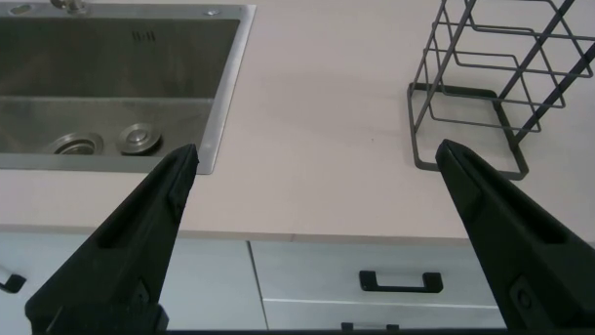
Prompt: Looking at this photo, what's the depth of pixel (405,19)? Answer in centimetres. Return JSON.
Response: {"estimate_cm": 58.8}

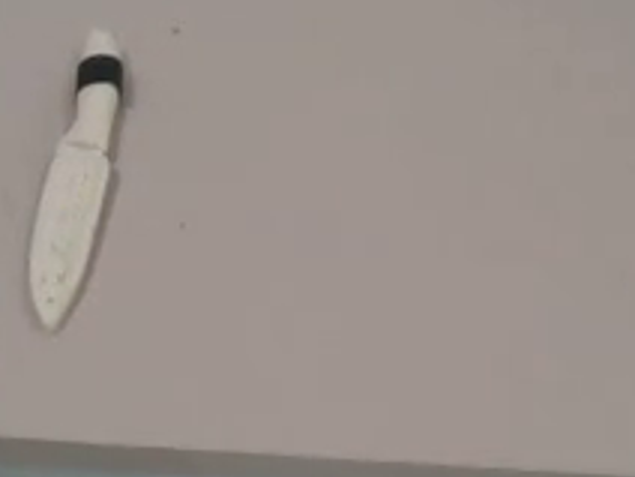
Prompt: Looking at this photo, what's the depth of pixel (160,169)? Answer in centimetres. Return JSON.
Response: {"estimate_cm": 43.1}

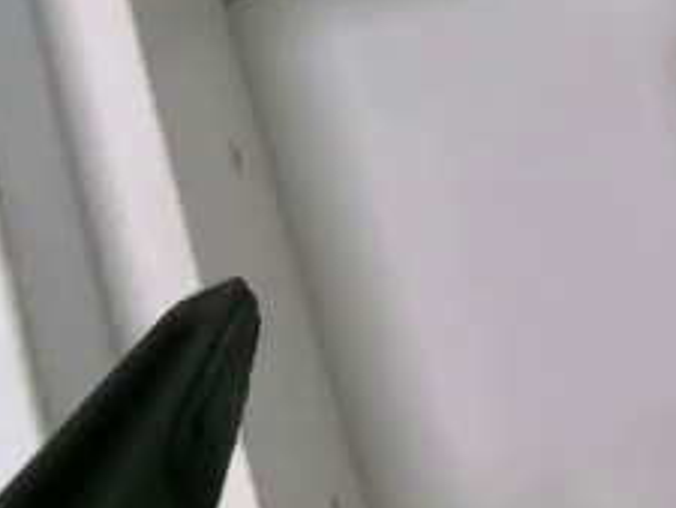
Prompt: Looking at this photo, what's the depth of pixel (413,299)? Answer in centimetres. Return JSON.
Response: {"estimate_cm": 31.8}

